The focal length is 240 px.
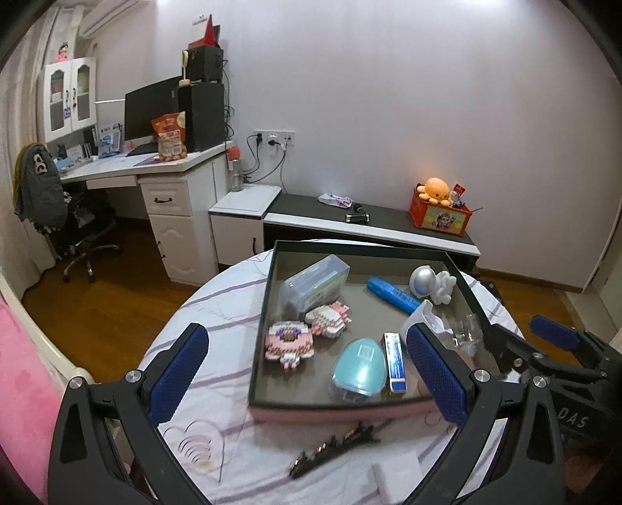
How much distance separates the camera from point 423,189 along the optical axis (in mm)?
1149

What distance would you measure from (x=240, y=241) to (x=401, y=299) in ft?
3.462

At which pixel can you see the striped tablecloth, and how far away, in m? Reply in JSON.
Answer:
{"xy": [218, 310], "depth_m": 0.301}

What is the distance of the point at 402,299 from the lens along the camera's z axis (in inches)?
12.40

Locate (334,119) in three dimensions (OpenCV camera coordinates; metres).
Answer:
(0.159, -0.745, 1.155)

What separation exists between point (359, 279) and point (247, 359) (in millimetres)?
207

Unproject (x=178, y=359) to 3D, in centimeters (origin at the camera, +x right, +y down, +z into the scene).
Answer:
(-5.0, 4.1, 7.8)

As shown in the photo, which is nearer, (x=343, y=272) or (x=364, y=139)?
(x=343, y=272)

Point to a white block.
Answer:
[396,471]

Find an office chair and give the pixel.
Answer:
(74, 232)

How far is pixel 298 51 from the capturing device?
3.080ft

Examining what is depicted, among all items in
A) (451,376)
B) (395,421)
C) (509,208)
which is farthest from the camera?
(509,208)

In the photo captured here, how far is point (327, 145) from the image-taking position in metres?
1.249

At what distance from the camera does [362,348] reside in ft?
0.755

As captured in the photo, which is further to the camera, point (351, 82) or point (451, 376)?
point (351, 82)

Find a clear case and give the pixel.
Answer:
[315, 281]

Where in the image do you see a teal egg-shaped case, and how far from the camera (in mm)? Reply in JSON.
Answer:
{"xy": [359, 368], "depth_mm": 210}

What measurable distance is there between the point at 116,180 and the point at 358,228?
130.2 centimetres

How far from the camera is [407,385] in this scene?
22.2 centimetres

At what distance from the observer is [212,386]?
21.3 centimetres

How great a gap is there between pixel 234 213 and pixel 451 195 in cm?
123.4

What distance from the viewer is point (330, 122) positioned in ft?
3.837

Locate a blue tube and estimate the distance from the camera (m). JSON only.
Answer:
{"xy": [393, 295], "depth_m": 0.322}
